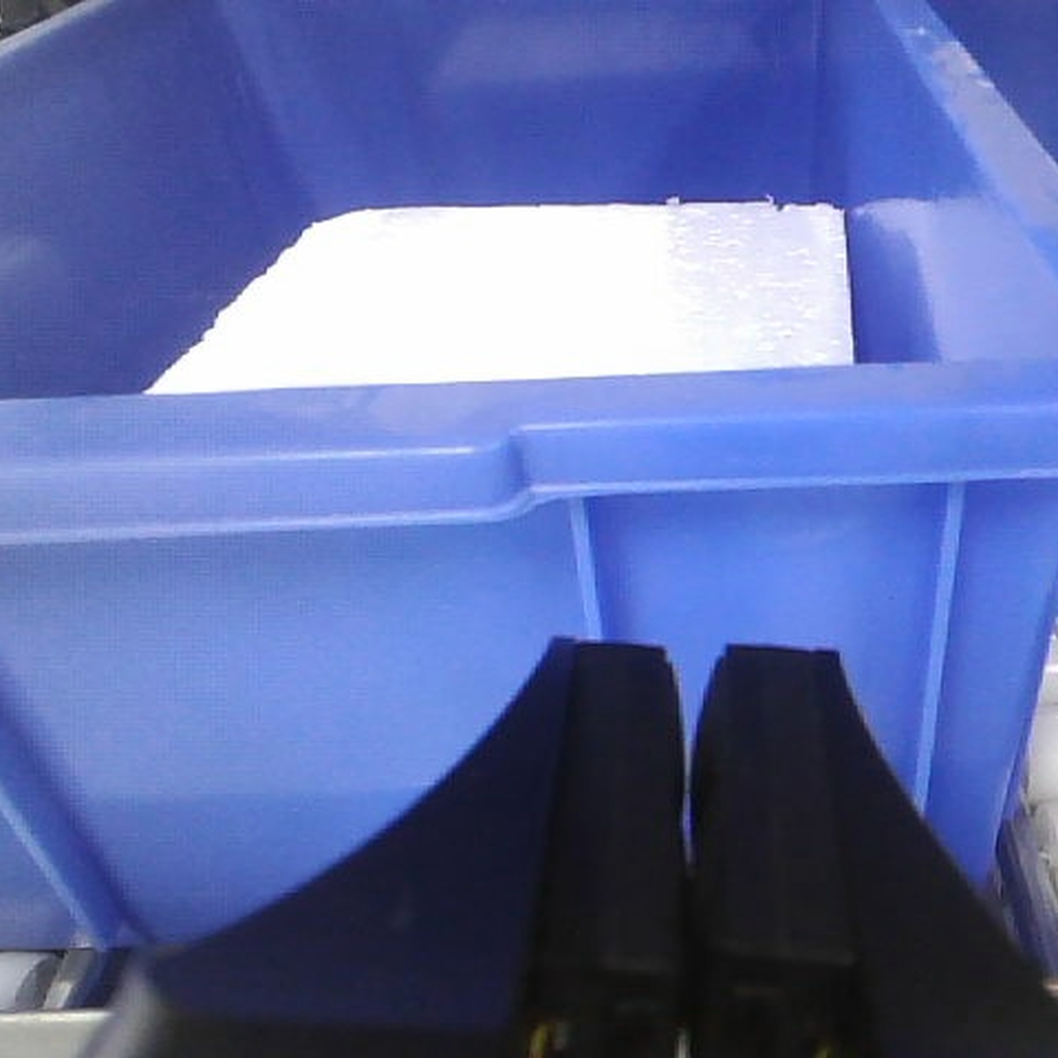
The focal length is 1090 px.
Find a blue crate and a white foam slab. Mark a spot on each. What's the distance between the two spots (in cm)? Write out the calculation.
Blue crate: pixel (644, 441), depth ≈ 17.1 cm
White foam slab: pixel (534, 289), depth ≈ 44.1 cm
Difference in the image plane ≈ 8.6 cm
Depth difference = 44.1 - 17.1 = 27.0 cm
Straight-line distance = √(difference in the image plane² + depth difference²) = √(8.6² + 27.0²) = 28.3 cm
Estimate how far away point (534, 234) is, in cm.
48.6
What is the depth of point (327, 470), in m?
0.17
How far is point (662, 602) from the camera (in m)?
0.21
